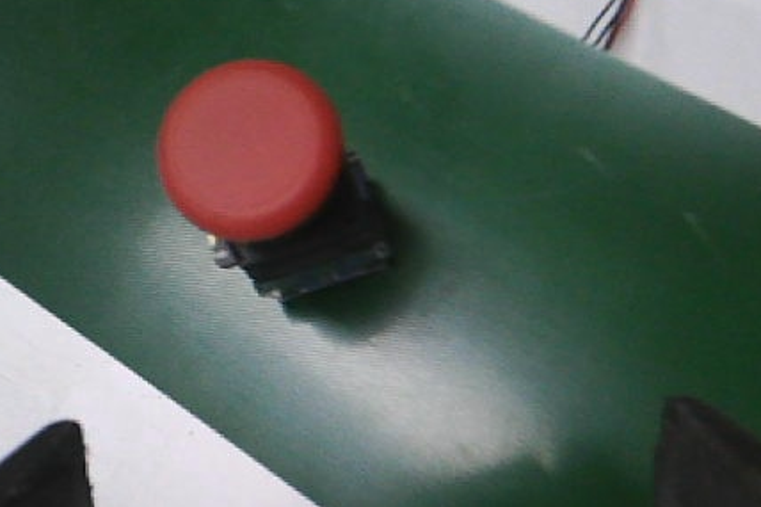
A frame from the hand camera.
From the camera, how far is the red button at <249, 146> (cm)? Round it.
Its depth is about 16 centimetres.
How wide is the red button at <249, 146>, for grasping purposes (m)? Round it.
Probably around 0.03 metres.
